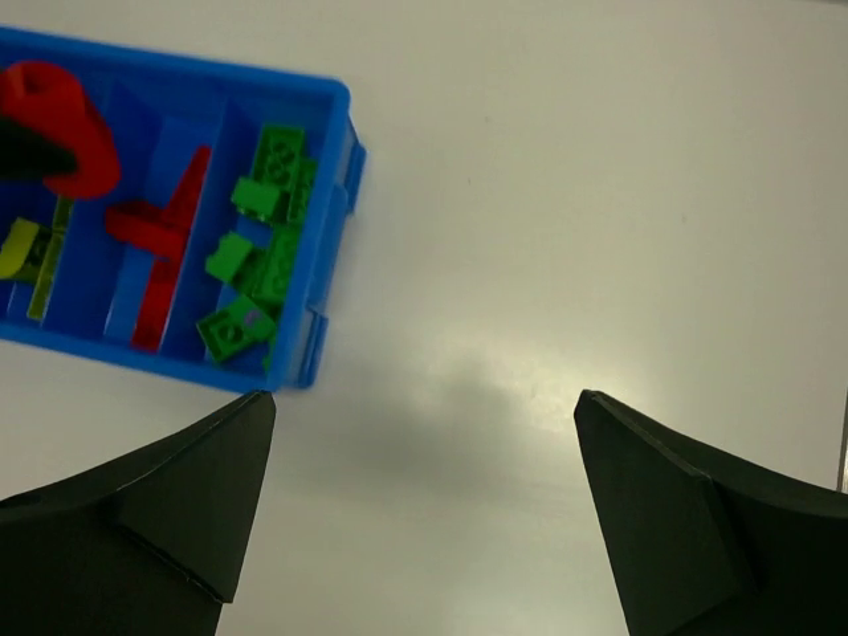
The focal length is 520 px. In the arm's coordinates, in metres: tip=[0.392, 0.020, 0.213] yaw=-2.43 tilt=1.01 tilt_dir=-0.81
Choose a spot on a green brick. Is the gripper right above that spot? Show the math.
Green brick: pixel (260, 202)
Where the gripper would land: (452, 403)
Offset right in the picture ≈ -0.129 m
Offset up in the picture ≈ 0.139 m
Picture right, in the arm's axes = (cos(yaw), sin(yaw)) = (cos(-2.43), sin(-2.43)) = (-0.757, -0.653)
Picture up, in the arm's axes = (-sin(yaw), cos(yaw)) = (0.653, -0.757)
Move = offset right × picture right + offset up × picture up = -0.129 × (-0.757, -0.653) + 0.139 × (0.653, -0.757) = (0.188, -0.021) m
Goal = tip + move = (0.392, 0.020) + (0.188, -0.021) = (0.580, -0.001) m
Distance to move = √(0.188² + (-0.021)²) = 0.189 m
Lined up (within 0.02 m)? 0.189 ≥ 0.02, so no
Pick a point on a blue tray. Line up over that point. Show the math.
Blue tray: pixel (166, 106)
Where the gripper would land: (452, 403)
Offset right in the picture ≈ -0.202 m
Offset up in the picture ≈ 0.213 m
Picture right, in the arm's axes = (cos(yaw), sin(yaw)) = (cos(-2.43), sin(-2.43)) = (-0.757, -0.653)
Picture up, in the arm's axes = (-sin(yaw), cos(yaw)) = (0.653, -0.757)
Move = offset right × picture right + offset up × picture up = -0.202 × (-0.757, -0.653) + 0.213 × (0.653, -0.757) = (0.292, -0.029) m
Goal = tip + move = (0.392, 0.020) + (0.292, -0.029) = (0.684, -0.009) m
Distance to move = √(0.292² + (-0.029)²) = 0.293 m
Lined up before moving (within 0.02 m)? 0.293 ≥ 0.02, so no
